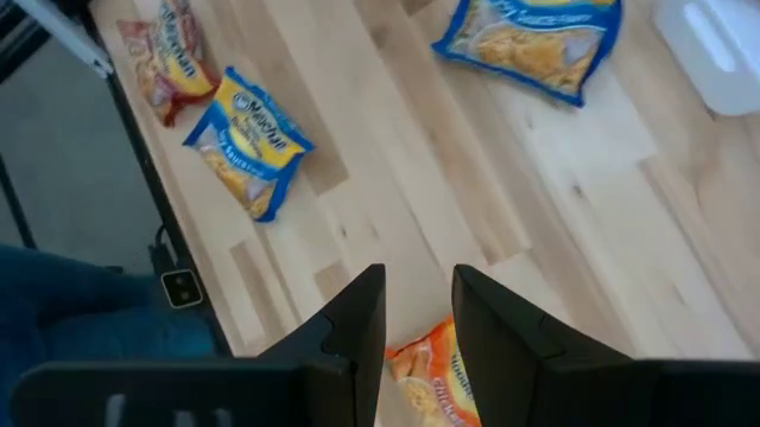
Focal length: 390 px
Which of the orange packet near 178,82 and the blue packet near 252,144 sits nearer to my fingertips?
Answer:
The blue packet is nearer.
